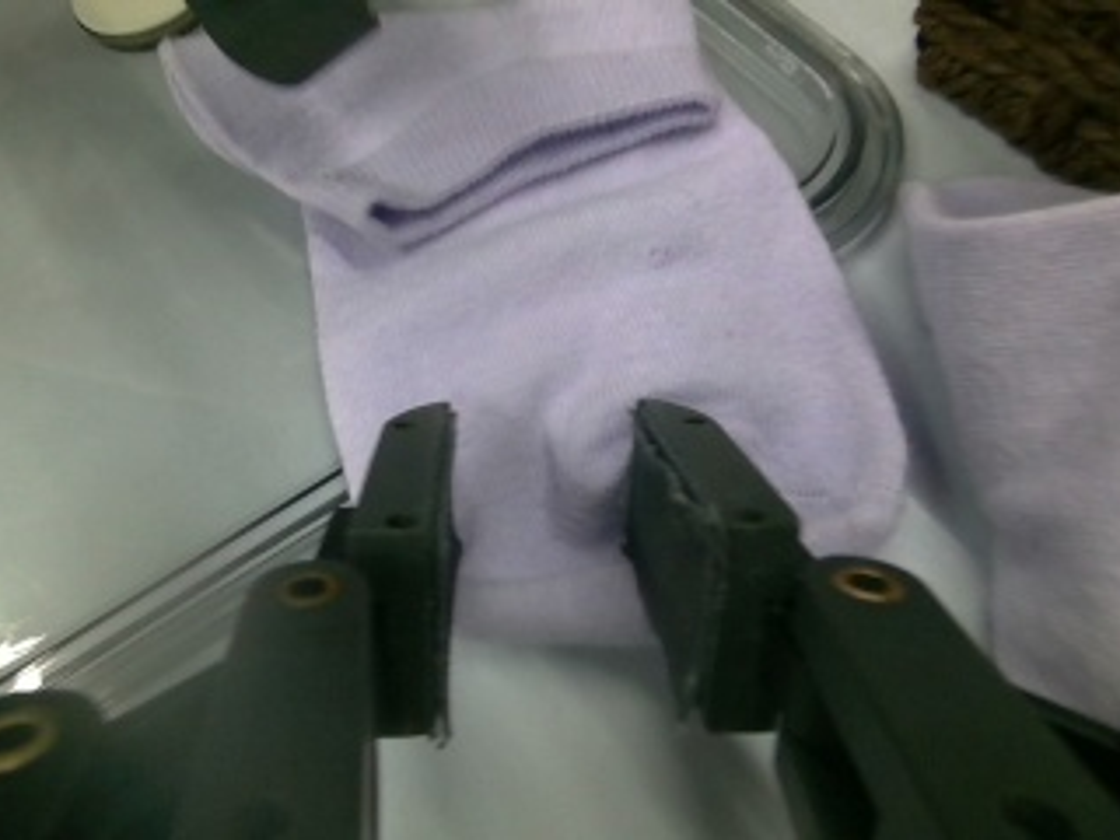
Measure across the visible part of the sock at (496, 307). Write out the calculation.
Physical size: about 7.2 cm
Endpoints: (325, 384), (789, 178)
Apparent size = sqrt((789 - 325)^2 + (384 - 178)^2) = 508 px
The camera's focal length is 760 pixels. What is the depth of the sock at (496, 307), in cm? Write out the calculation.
Depth = focal length * physical size / apparent size = 760 * 7.2 / 508 = 10.8 cm
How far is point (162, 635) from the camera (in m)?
0.117
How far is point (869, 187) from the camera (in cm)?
12.9
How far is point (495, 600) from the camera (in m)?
0.092
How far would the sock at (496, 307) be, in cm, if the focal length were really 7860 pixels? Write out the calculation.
Depth = focal length * physical size / apparent size = 7860 * 7.2 / 508 = 111.4 cm
